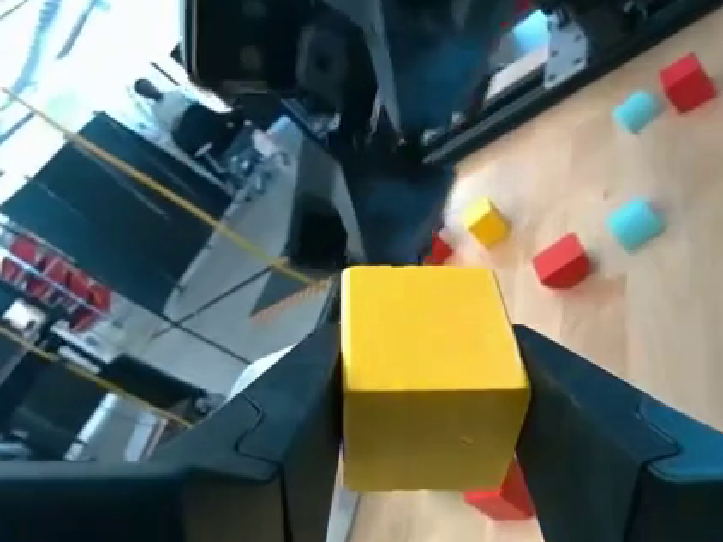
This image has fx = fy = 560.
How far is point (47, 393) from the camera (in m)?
2.930
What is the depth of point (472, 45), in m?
0.148
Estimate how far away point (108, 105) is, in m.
4.609
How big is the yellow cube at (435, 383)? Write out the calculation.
True span: about 4.0 cm
Opposite edges: (435, 266), (435, 489)
Span in pixels = 489 - 266 = 223 px
